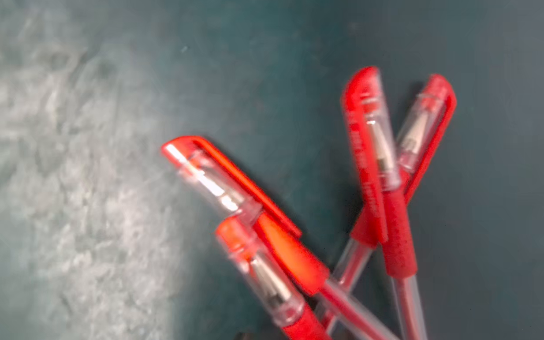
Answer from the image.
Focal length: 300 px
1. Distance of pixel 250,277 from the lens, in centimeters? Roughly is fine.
Maybe 10 cm.
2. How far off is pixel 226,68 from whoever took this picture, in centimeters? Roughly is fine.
Roughly 11 cm.
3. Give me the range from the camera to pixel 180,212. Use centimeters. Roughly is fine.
About 11 cm.
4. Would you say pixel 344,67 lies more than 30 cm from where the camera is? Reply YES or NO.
NO.
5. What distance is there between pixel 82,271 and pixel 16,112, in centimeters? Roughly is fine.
approx 5 cm
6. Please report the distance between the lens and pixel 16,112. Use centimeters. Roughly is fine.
It's 10 cm away.
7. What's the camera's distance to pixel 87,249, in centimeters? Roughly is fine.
10 cm from the camera.
